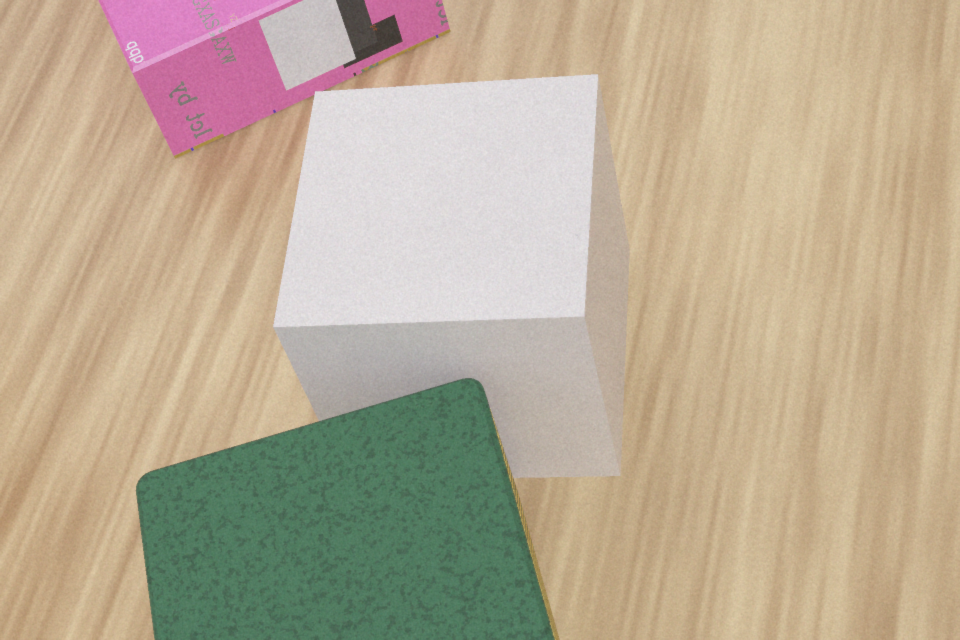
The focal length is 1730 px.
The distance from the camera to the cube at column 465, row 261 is 0.290 metres.
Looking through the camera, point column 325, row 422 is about 0.293 metres away.
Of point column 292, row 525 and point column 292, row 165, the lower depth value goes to point column 292, row 525.
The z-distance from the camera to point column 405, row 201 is 0.300 metres.
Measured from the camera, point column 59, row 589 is 0.330 metres away.
